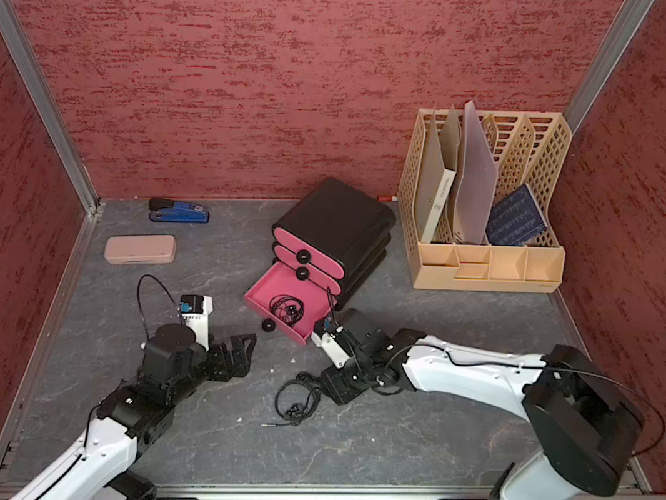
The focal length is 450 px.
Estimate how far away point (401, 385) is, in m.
0.647
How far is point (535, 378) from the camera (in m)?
0.486
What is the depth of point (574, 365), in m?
0.481
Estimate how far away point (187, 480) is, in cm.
79.8
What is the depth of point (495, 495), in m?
0.659
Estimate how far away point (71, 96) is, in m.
1.031
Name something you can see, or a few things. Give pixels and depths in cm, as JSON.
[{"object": "pink top drawer", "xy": [322, 261], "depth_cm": 90.1}, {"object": "black earphones", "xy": [295, 414], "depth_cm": 86.8}, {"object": "blue black stapler", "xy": [161, 209], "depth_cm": 117.1}, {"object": "dark blue notebook", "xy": [517, 217], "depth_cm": 103.4}, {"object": "beige cardboard folder", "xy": [437, 184], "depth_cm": 90.1}, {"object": "beige file organizer rack", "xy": [480, 202], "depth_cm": 104.1}]
